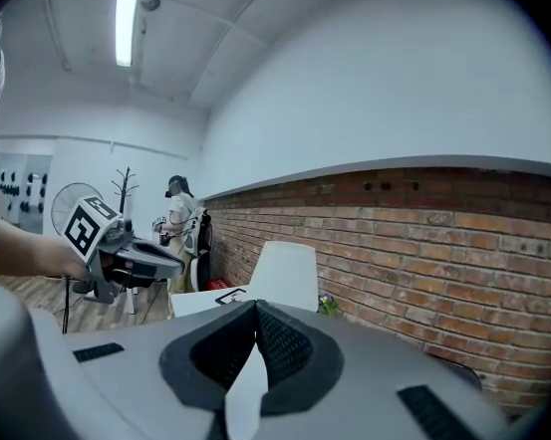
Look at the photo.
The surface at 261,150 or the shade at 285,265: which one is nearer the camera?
the shade at 285,265
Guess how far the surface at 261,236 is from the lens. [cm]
108.8 cm
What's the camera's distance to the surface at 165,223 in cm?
109.7 cm
